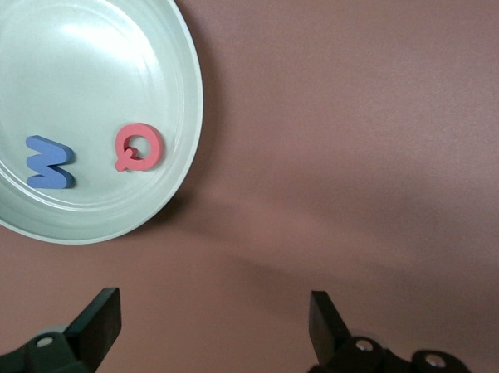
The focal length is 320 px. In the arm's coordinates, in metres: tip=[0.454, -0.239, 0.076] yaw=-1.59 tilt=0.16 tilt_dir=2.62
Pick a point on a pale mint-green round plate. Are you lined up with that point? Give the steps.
Pale mint-green round plate: at (184, 73)
Spot straight below the gripper: (230, 241)
Error right in the picture ≈ -0.025 m
Error up in the picture ≈ 0.122 m
Picture right, in the arm's axes = (cos(yaw), sin(yaw)) = (cos(-1.59), sin(-1.59)) = (-0.019, -1.000)
Picture up, in the arm's axes = (-sin(yaw), cos(yaw)) = (1.000, -0.019)
Move = error right · picture right + error up · picture up = -0.025 · (-0.019, -1.000) + 0.122 · (1.000, -0.019) = (0.122, 0.023) m
Target = tip + move = (0.454, -0.239) + (0.122, 0.023) = (0.576, -0.216) m
Length of the move = √(0.122² + 0.023²) = 0.124 m
Lined up (within 0.02 m)? 0.124 ≥ 0.02, so no
